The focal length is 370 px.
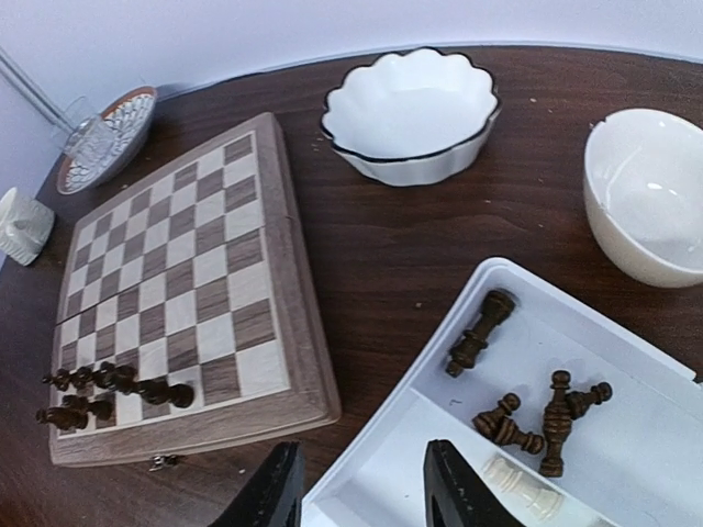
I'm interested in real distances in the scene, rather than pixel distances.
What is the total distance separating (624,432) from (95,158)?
648 millimetres

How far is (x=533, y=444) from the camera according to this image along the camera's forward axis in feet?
0.54

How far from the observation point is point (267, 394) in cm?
20.9

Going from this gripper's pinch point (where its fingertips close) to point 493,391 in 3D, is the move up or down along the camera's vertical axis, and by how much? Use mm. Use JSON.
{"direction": "down", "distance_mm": 19}

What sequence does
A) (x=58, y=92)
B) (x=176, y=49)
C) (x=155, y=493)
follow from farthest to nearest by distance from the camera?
(x=58, y=92)
(x=176, y=49)
(x=155, y=493)

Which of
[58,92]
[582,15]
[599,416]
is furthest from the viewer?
[58,92]

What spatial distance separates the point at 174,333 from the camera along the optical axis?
24.9cm

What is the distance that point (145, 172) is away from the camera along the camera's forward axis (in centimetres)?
41.0

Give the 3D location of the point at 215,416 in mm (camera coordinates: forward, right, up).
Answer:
(211, -89, -99)

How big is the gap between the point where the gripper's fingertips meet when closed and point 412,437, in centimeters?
11.5

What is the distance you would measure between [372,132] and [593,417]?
272 mm

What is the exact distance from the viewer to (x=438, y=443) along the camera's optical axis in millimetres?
86

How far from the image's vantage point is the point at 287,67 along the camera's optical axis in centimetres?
42.5

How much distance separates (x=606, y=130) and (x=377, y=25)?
0.31 m

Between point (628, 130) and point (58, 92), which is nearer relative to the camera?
point (628, 130)

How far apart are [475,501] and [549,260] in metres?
0.20

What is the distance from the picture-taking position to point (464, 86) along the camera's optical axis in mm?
284

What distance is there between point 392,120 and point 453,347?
20.4 cm

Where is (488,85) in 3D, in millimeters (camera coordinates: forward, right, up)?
(253, 101, 135)

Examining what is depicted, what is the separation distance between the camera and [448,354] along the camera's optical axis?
0.20m

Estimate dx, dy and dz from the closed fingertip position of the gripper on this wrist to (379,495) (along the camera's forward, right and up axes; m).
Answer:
(0.091, 0.011, -0.079)

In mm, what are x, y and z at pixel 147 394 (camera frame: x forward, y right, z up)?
(190, -126, -80)

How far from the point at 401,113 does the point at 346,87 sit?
54 millimetres

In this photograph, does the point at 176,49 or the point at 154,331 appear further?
the point at 176,49

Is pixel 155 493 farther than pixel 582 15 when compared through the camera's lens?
No

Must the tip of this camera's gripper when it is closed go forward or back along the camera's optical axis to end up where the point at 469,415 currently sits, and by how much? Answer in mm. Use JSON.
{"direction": "forward", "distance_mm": 98}

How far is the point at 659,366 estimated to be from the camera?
0.468 feet
